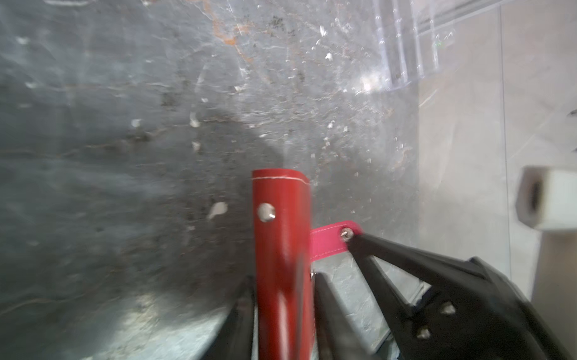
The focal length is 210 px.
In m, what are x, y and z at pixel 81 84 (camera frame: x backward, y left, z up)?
(-0.084, 0.086, 0.037)

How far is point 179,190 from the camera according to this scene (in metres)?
0.114

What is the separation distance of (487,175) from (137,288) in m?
0.745

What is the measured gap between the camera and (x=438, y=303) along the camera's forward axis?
0.136 meters

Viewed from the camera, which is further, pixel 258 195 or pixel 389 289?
pixel 389 289

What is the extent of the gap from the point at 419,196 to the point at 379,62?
440 millimetres

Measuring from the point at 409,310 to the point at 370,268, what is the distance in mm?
36

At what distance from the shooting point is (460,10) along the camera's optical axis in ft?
1.920

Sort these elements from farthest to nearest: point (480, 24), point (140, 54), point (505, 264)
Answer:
1. point (480, 24)
2. point (505, 264)
3. point (140, 54)

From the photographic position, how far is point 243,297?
0.084 metres

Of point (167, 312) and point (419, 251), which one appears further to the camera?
point (419, 251)

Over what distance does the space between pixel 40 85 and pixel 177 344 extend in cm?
12.7

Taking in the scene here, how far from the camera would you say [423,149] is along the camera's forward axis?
2.109 ft

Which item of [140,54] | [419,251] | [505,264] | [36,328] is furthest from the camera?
[505,264]

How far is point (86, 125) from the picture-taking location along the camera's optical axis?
8.5 cm

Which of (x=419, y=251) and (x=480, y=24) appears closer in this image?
(x=419, y=251)

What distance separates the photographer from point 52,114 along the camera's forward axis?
7.8 cm

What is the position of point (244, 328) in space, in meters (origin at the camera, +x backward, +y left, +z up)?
(-0.074, 0.016, -0.048)

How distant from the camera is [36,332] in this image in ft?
0.254

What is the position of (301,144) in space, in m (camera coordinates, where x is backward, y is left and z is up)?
(-0.195, -0.012, 0.032)

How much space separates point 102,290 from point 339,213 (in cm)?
21.3

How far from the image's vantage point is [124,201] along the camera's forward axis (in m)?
0.096

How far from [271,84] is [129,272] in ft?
0.471
